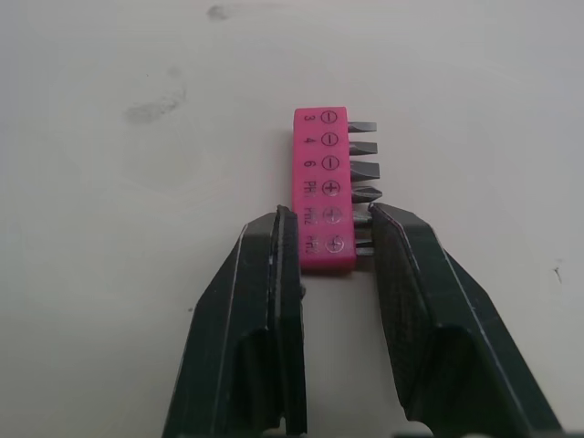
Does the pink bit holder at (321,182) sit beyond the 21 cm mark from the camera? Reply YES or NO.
NO
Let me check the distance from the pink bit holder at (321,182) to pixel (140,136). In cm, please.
Estimated: 6.9 cm.
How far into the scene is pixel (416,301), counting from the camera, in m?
Roughly 0.062 m from the viewpoint.
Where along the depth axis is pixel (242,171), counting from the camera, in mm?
115 mm or so.
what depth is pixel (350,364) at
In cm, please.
That's 8.8 cm.
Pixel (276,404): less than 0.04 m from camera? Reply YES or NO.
NO
